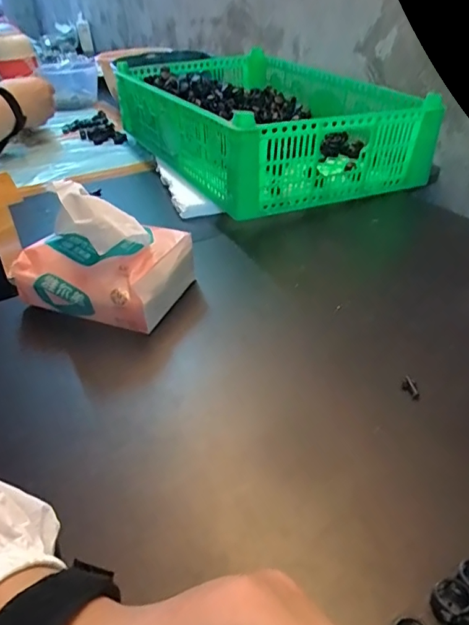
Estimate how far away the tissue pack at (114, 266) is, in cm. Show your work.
Edge pixels: (24, 248), (168, 311)
True size ≈ 13.9 cm
Size in pixels = √((168 - 24)² + (311 - 248)²) = 157 px
Focal length ≈ 480 px
Depth = focal length × true size / size in pixels = 480 × 13.9 / 157 = 42.5 cm
